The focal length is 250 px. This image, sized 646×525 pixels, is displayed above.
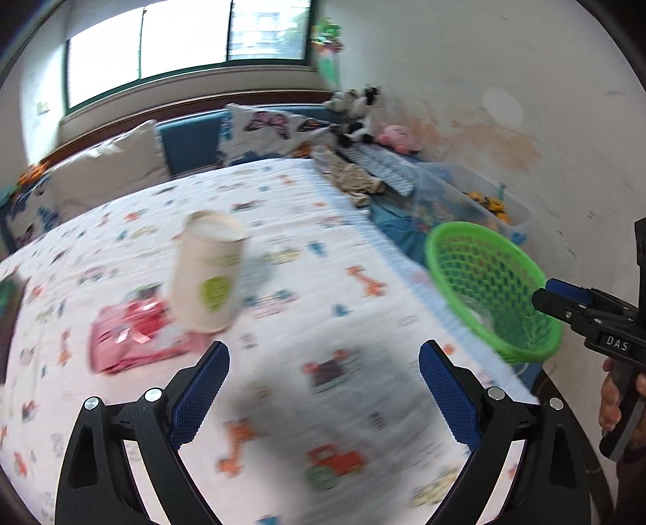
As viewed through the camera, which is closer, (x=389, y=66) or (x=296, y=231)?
(x=296, y=231)

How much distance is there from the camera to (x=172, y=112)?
100.5cm

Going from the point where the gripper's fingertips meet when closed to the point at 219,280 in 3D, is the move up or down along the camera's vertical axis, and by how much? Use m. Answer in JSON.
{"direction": "up", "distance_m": 0.031}

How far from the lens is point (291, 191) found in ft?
1.364

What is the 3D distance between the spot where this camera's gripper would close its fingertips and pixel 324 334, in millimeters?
93

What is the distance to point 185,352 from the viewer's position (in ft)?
0.622

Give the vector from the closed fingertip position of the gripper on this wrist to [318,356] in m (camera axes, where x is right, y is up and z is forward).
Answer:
(-0.003, -0.035, 0.075)

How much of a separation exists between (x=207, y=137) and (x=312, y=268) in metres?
1.058

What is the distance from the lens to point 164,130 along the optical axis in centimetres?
82.8

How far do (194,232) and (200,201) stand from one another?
25.9cm

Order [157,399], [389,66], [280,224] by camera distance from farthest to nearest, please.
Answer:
[389,66] → [280,224] → [157,399]

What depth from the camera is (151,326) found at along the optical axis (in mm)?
170

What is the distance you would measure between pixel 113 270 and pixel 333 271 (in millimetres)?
295

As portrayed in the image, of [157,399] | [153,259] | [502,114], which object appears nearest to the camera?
[157,399]

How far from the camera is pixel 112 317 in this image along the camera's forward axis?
16.7cm

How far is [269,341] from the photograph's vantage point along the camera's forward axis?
0.693 feet

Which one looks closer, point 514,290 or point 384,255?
point 384,255

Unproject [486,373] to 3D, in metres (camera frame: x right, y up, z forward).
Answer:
(0.164, -0.098, 0.195)

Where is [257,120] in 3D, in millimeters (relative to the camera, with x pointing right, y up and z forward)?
(-296, 708, 954)

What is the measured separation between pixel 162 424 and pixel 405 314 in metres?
0.233

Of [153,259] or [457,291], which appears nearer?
[153,259]

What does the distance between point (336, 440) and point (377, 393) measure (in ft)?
0.170

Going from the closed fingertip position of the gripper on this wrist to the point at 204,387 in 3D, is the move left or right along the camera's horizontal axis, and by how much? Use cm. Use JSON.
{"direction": "left", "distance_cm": 4.6}

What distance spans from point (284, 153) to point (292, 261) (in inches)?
37.17

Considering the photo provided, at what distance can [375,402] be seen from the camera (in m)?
0.178

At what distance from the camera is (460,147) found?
0.864 m

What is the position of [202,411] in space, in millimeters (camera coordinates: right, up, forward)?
(-46, -52, 77)
